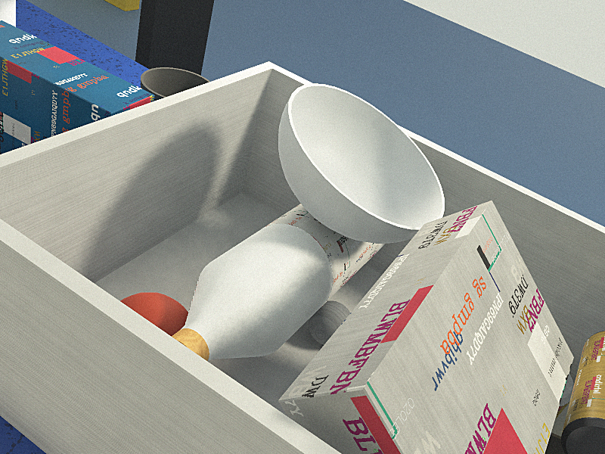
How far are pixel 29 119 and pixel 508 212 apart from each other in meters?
0.476

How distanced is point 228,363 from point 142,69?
60.5cm

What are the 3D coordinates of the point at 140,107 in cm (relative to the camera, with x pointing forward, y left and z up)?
(52.9, 13.9, 10.2)

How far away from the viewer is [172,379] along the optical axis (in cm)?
32.9

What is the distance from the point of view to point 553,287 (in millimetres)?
614

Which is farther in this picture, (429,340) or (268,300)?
(268,300)

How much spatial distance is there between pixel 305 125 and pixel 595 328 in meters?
0.347

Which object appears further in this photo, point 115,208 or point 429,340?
point 115,208

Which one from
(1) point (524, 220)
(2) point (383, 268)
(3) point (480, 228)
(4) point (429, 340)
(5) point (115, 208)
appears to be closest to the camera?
(4) point (429, 340)

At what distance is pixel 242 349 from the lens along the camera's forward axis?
0.461 m

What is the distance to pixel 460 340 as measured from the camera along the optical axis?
37.6 cm

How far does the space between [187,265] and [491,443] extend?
0.365 meters

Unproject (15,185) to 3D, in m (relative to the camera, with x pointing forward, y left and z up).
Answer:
(0.434, 0.201, 0.029)

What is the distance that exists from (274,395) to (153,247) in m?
0.212

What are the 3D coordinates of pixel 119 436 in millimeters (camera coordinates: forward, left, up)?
(381, 113, -129)

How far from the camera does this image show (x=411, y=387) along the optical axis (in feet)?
1.075

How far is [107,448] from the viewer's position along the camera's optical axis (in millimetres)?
395

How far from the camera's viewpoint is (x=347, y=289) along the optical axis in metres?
0.675

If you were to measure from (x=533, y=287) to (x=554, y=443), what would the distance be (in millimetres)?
130

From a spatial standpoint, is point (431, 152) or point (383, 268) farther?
point (383, 268)

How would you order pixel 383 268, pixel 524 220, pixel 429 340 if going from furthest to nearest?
pixel 383 268, pixel 524 220, pixel 429 340

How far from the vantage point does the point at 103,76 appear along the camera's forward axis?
603 millimetres

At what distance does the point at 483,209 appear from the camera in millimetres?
457
